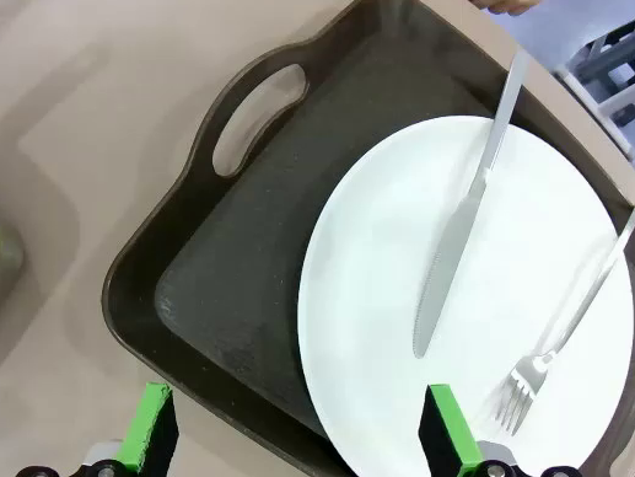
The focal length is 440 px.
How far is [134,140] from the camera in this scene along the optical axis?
0.244 m

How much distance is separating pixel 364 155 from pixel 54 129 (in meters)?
0.190

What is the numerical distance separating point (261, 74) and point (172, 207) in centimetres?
9.3

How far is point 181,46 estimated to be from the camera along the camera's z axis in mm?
262

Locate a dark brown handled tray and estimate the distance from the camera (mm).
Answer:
(238, 274), 242 mm

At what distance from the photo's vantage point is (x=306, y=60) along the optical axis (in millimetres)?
262

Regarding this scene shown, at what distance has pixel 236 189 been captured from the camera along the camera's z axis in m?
0.251

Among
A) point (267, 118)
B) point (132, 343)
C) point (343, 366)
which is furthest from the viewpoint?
point (267, 118)

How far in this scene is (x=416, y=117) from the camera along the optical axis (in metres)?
0.286

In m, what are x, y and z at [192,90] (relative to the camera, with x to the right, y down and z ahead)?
(-0.077, -0.092, 0.257)

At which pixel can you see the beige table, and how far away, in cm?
(68,126), 23.7 cm

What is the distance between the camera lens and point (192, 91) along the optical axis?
0.257 m

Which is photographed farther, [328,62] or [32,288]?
[328,62]

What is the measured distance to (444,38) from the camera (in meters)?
0.285

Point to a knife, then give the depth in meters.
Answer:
(461, 231), 0.275 meters

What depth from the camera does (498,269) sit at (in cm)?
27.3

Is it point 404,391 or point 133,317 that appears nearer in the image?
point 133,317

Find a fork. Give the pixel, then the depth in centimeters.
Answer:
(566, 330), 27.3 centimeters

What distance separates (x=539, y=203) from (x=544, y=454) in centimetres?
17.5

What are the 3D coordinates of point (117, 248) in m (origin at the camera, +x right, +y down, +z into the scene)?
(-0.112, 0.005, 0.231)

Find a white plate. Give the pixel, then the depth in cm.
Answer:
[375, 284], 24.6 cm

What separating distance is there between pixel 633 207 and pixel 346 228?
0.252 meters
